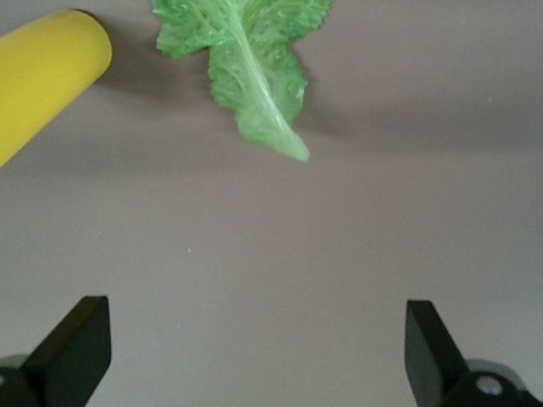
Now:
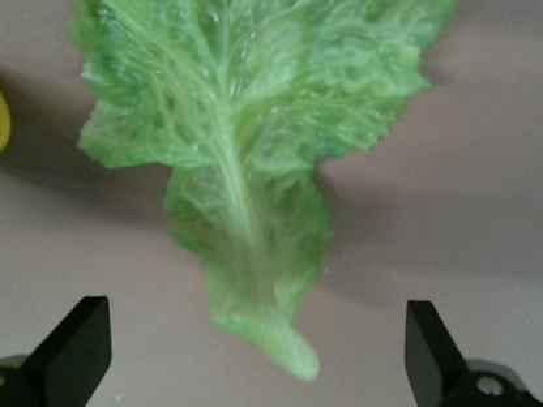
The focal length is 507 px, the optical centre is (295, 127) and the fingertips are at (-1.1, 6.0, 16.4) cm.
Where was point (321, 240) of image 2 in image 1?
[299, 85]
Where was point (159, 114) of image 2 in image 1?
[199, 22]
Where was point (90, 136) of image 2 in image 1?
[162, 42]
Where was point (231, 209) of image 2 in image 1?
[246, 63]
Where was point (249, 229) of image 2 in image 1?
[257, 72]
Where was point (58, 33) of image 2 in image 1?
out of view
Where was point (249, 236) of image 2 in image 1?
[258, 77]
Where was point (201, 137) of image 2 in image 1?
[225, 25]
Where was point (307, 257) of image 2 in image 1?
[292, 95]
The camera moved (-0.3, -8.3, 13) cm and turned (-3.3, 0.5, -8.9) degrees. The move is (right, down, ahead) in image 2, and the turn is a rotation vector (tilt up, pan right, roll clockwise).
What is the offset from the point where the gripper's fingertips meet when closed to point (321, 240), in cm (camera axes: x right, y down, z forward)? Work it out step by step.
Match in image 1: (299, 85)
Lens distortion: small
Without the rotation = (299, 85) rotated by (3.3, -0.5, 8.9) degrees = (303, 56)
Disparity in y = 56 − 240 = -184 px
Pixels from centre = 56 − 127 = -71 px
Depth = (focal length × move down − pixels from centre × move ahead) / disparity = (507 × (-8.3) − (-71) × 13) / (-184) = (-4208.1 − (-923)) / (-184) = -3285.1 / (-184) = 17.9 cm
Right of the camera = (x − centre x) × depth / focal length = (321 − 295) × 17.9 / 507 = 0.9 cm
Down from the camera = (y − centre y) × depth / focal length = (240 − 127) × 17.9 / 507 = 4.0 cm
Offset = (right, down, depth) − fingertips = (0.9, 4.0, 17.9) − (-1.1, 6.0, 16.4) = (2.0, -2.0, 1.5) cm
Between the fingers? no
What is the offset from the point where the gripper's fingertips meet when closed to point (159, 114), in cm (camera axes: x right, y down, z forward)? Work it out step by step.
Match in image 1: (199, 22)
Lens distortion: small
Without the rotation = (199, 22) rotated by (3.3, -0.5, 8.9) degrees = (213, -23)
Disparity in y = -23 − 114 = -137 px
Pixels from centre = -23 − 127 = -150 px
Depth = (focal length × move down − pixels from centre × move ahead) / disparity = (507 × (-8.3) − (-150) × 13) / (-137) = (-4208.1 − (-1950)) / (-137) = -2258.1 / (-137) = 16.5 cm
Right of the camera = (x − centre x) × depth / focal length = (159 − 295) × 16.5 / 507 = -4.4 cm
Down from the camera = (y − centre y) × depth / focal length = (114 − 127) × 16.5 / 507 = -0.4 cm
Offset = (right, down, depth) − fingertips = (-4.4, -0.4, 16.5) − (-1.1, 6.0, 16.4) = (-3.3, -6.4, 0.1) cm
Between the fingers? no
